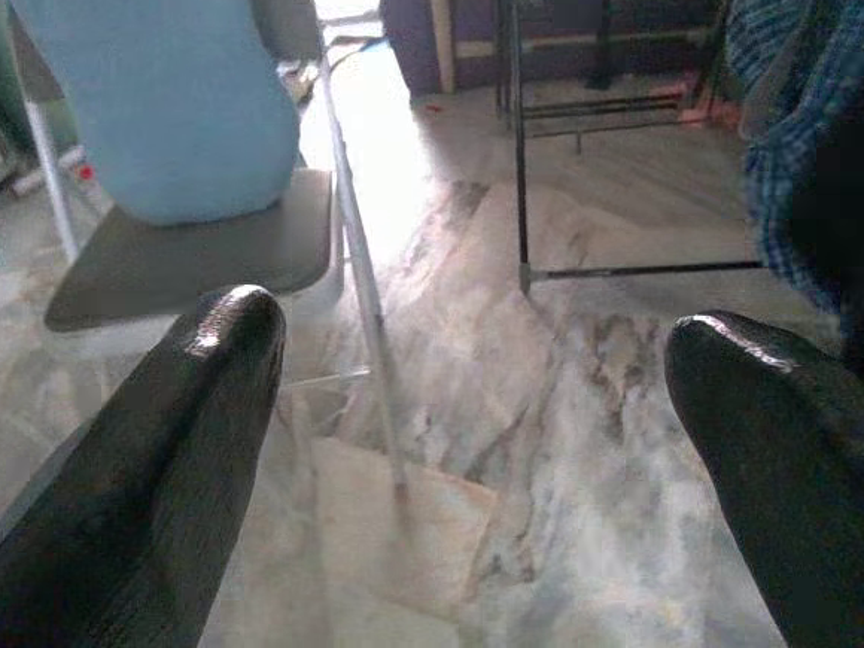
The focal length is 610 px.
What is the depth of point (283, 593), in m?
0.854
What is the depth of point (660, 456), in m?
0.966
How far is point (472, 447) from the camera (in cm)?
100.1
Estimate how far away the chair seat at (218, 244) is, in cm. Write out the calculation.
Actual size ≈ 35.1 cm
Edge pixels: (69, 271), (330, 225)
Apparent size = √((330 − 69)² + (271 − 225)²) = 265 px
Distance = focal length × actual size / apparent size = 610 × 35.1 / 265 = 80.8 cm
